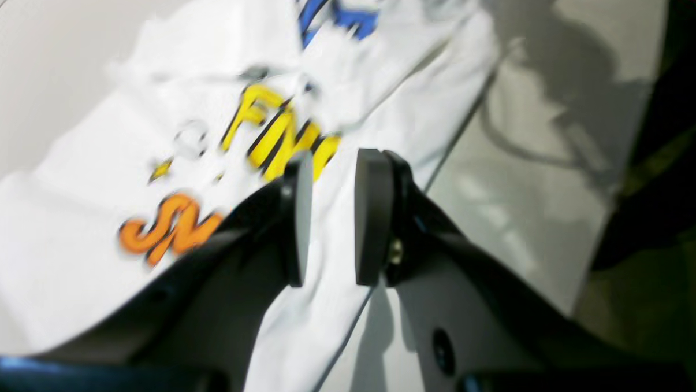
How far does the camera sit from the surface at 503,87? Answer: 248 mm
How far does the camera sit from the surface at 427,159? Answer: 218 mm
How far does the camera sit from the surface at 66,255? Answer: 206 mm
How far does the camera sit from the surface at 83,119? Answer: 253 mm
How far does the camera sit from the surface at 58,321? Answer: 190 mm
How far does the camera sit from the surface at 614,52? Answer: 258 mm
